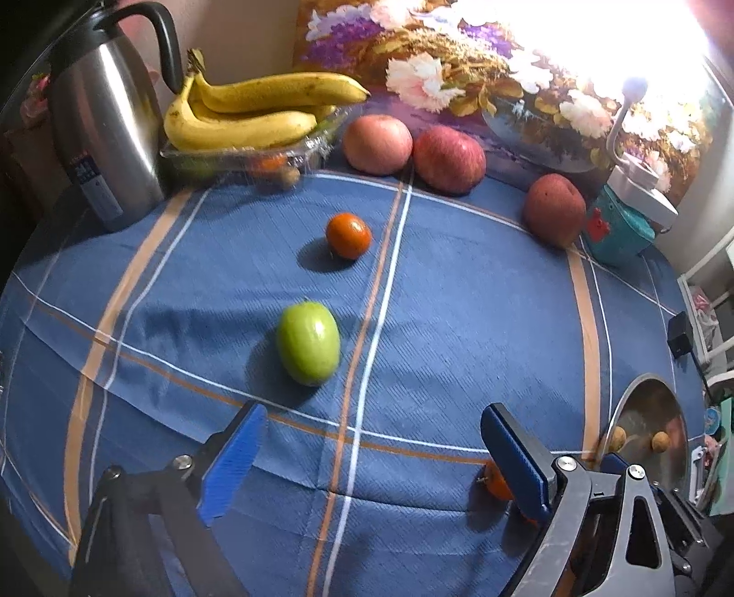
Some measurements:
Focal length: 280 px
Query: Viewed upside down, would the green fruit located at (x=307, y=326) look lower in the photo than the small orange located at (x=347, y=233)?
Result: no
Query: Scanning the photo from top to bottom, which of the small orange located at (x=347, y=233) or the smaller orange located at (x=495, y=483) would you reach first?
Result: the small orange
Query: Zoomed in at the bottom of this image and scrolling up, which of the green fruit located at (x=307, y=326) or the smaller orange located at (x=495, y=483) comes into view first?
Result: the smaller orange
Query: If the photo were rotated 90 degrees clockwise, would the smaller orange located at (x=495, y=483) appear above or below the small orange located at (x=347, y=233)?
Result: below
Query: Passing an item from the spot of the small orange located at (x=347, y=233) to the spot of the smaller orange located at (x=495, y=483), which image direction does it move: left or right?
Result: right
